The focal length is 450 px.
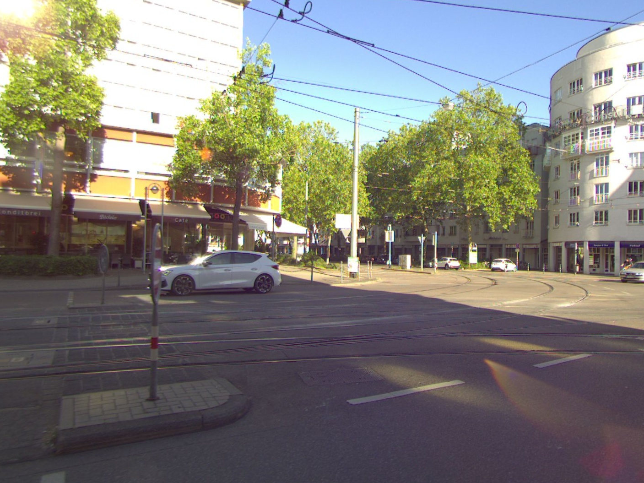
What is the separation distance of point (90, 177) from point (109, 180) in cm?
91

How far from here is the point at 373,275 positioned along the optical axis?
89.4 feet

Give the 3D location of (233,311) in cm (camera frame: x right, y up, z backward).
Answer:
(-190, -144, -982)

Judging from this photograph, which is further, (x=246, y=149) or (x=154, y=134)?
(x=154, y=134)

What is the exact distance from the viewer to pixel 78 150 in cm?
3021

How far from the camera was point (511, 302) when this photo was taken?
13.1 meters

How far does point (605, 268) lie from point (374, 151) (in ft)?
115

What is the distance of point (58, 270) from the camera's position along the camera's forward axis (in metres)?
19.9

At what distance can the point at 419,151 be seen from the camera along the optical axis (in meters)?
58.5

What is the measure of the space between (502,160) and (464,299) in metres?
46.1

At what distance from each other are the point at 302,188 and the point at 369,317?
41723mm

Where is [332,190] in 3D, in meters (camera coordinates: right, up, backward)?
(0.91, 4.08, -37.14)

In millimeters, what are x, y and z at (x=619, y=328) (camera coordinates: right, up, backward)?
(5914, -1668, -8706)

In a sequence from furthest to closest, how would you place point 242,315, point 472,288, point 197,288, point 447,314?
point 472,288, point 197,288, point 447,314, point 242,315

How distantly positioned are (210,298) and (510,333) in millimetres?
7756

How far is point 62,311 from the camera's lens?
30.8 ft

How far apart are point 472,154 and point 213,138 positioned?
32969mm

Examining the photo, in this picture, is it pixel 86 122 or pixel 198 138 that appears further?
pixel 198 138

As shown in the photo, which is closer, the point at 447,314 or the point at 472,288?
the point at 447,314

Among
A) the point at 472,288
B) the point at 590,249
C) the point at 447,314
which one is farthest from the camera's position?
the point at 590,249

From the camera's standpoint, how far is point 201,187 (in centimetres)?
2818

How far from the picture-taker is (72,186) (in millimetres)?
25094

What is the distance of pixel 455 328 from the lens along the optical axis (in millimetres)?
8334
